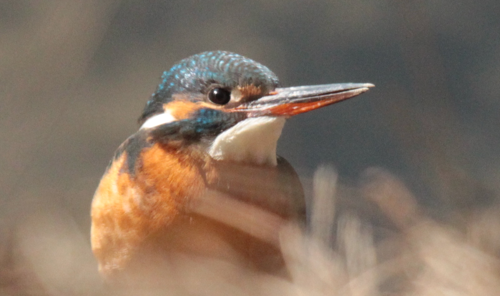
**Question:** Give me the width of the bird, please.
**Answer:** I'd estimate 7 cm.

